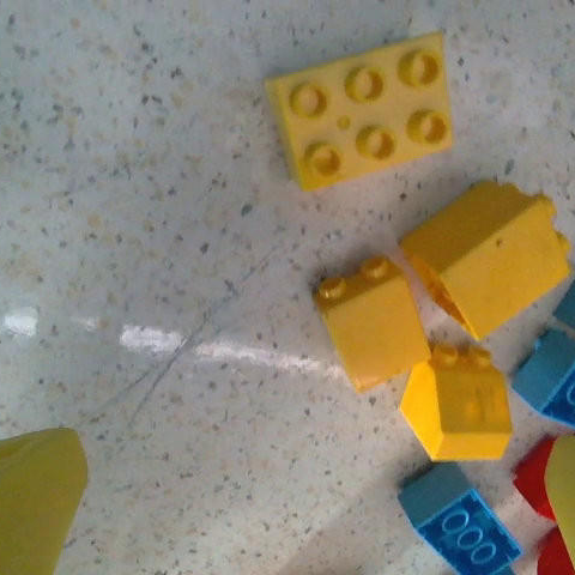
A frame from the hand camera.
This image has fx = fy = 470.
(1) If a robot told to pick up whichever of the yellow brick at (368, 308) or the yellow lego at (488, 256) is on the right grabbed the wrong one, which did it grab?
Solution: The yellow brick
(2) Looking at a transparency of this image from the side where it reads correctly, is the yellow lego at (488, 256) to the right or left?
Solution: Right
